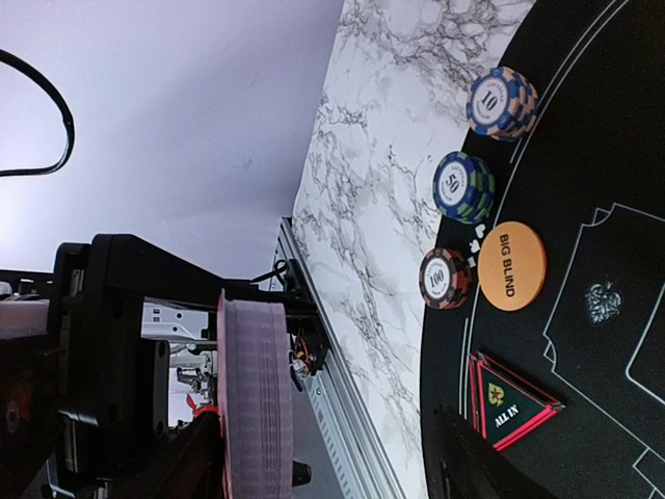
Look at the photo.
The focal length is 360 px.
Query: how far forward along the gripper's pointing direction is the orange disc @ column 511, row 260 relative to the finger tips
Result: About 9.4 centimetres
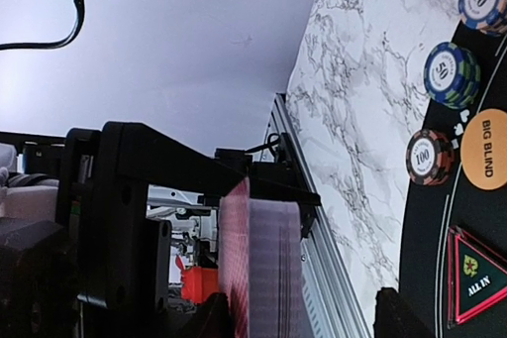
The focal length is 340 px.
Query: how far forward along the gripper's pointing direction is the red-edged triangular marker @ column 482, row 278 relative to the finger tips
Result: About 5.5 centimetres
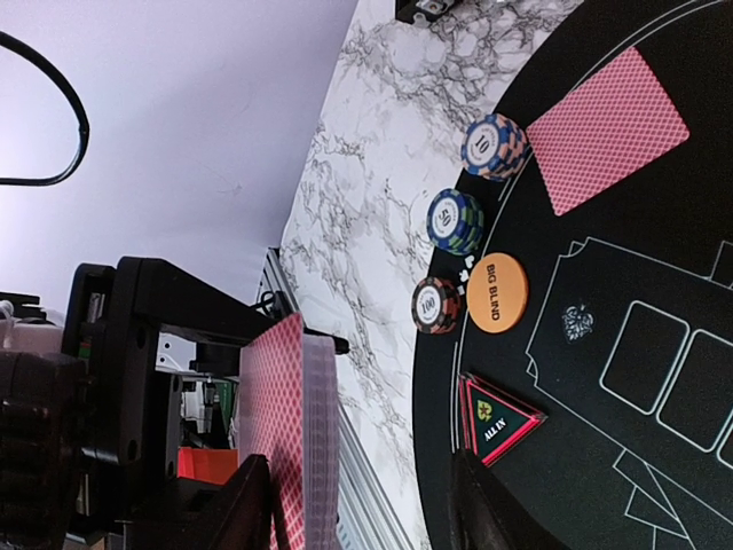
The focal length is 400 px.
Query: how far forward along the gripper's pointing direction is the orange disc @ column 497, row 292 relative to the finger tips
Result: About 13.9 centimetres
